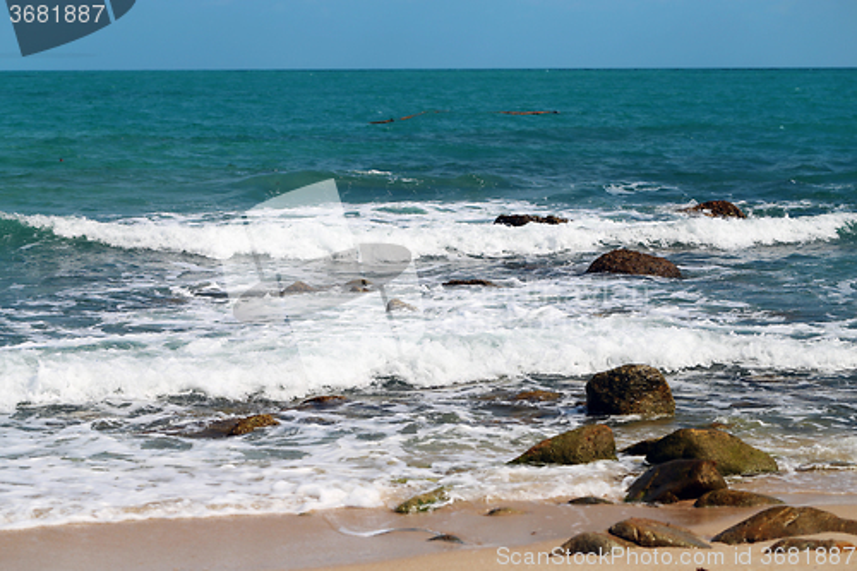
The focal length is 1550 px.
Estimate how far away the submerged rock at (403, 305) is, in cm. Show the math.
Edges: (385, 308), (416, 308)
Real span ≈ 40.4 cm
Span in the image = 416 - 385 = 31 px
Distance from the camera = focal length · real span / span in the image = 1550 · 40.4 / 31 = 2020.0 cm
